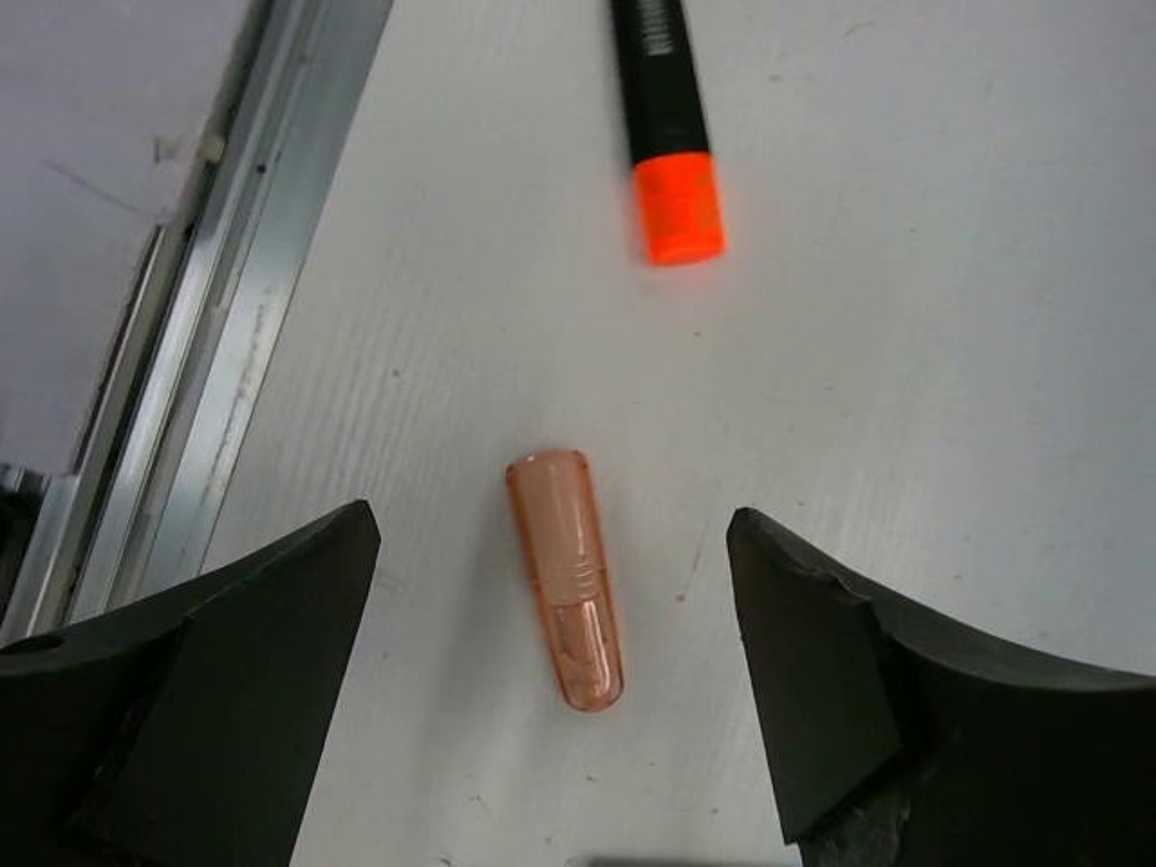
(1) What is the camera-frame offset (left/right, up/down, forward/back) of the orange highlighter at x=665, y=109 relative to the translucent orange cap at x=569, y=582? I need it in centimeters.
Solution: 3.0cm to the right, 15.0cm up, 0.4cm forward
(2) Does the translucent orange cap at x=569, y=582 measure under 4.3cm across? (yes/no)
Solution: yes
